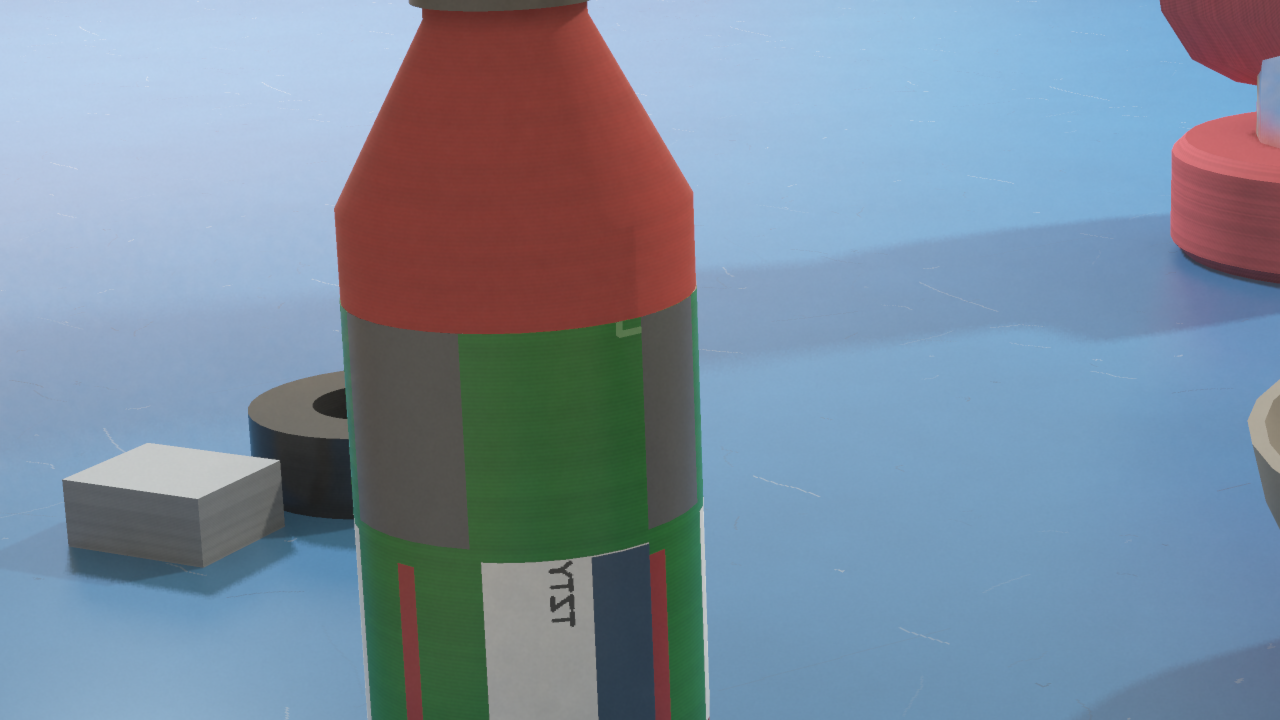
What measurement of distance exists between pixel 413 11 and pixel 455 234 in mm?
1081

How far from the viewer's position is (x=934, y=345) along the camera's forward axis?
2.404ft

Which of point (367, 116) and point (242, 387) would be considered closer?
point (242, 387)

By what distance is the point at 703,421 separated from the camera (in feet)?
2.194

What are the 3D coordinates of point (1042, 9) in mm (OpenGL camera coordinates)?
(208, 181, -1380)

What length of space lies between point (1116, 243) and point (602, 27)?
0.570m

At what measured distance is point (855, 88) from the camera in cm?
115.8

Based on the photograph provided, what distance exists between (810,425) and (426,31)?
0.881 feet

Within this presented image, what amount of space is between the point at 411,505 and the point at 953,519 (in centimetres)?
20.2

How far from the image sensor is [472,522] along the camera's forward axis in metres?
0.411

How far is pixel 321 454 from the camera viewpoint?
0.600 meters

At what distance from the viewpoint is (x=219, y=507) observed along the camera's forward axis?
577mm

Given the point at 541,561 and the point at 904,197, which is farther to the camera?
the point at 904,197

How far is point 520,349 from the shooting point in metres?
0.403

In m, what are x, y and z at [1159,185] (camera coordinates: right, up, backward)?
(0.182, 0.061, -0.933)

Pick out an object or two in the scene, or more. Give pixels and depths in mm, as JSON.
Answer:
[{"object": "block", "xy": [174, 504], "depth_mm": 573}]

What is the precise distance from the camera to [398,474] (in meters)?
0.416
